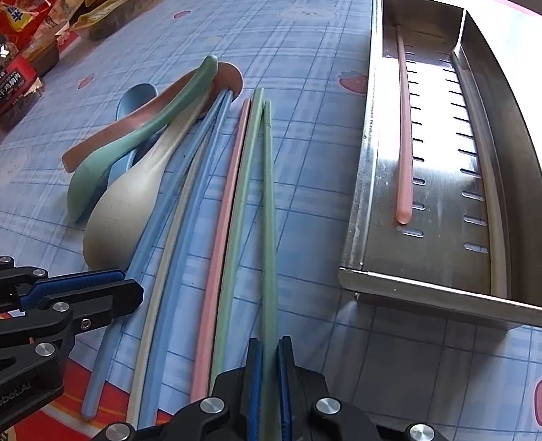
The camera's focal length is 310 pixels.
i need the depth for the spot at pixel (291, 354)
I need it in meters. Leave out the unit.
0.10
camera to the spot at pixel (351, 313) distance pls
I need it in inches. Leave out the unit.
5
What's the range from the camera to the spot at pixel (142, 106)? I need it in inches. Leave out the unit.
8
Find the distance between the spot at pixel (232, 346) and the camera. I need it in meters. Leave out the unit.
0.13
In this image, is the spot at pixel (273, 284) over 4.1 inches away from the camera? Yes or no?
Yes
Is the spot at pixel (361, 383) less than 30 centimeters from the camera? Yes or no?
Yes
